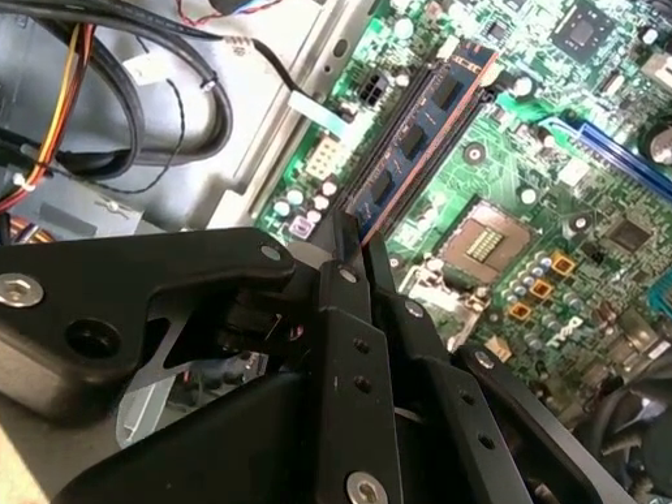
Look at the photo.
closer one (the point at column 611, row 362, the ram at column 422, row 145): The ram at column 422, row 145.
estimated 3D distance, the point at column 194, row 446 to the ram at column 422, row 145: 12.0 centimeters.
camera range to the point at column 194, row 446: 6.6 centimeters.
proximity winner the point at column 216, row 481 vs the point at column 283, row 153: The point at column 216, row 481.
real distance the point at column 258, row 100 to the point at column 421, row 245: 11.9 centimeters.
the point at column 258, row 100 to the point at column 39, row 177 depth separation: 4.8 centimeters.
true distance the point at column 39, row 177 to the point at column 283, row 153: 11.7 centimeters.
